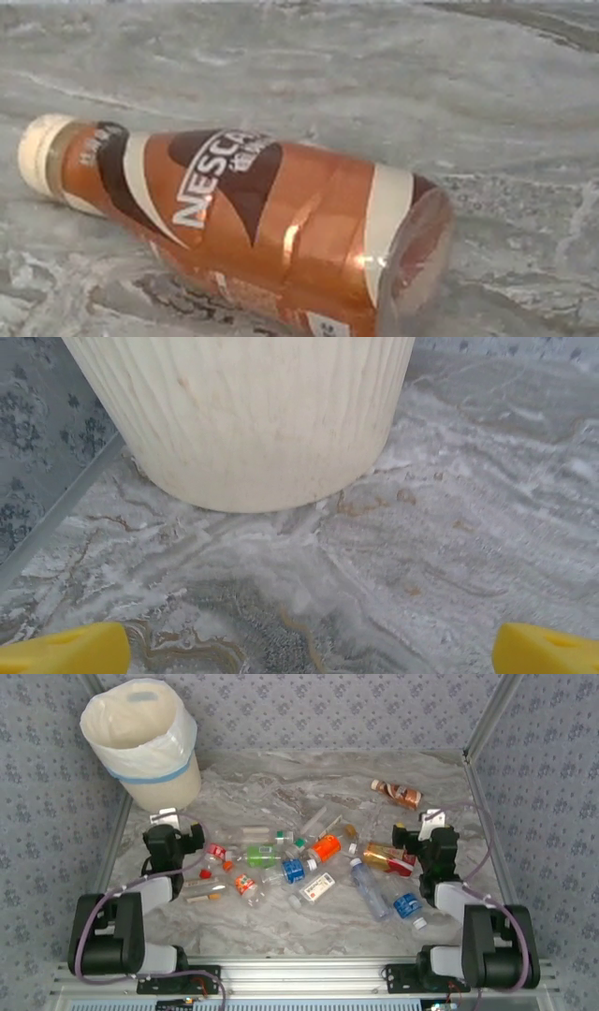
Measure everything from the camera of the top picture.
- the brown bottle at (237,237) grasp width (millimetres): 53
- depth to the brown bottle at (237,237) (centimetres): 23
